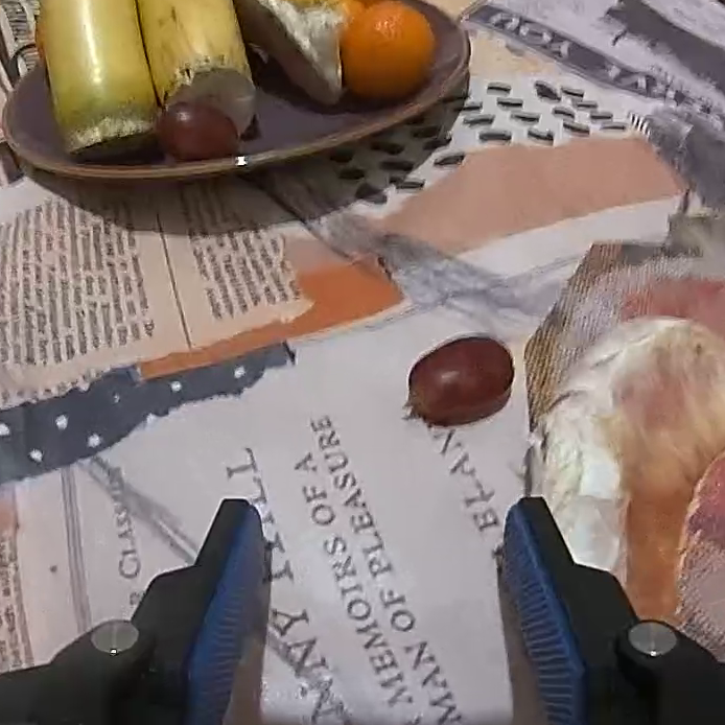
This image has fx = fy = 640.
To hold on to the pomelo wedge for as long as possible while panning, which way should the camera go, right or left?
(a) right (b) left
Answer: a
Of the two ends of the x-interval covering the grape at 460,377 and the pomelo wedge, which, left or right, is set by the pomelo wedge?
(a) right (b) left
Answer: a
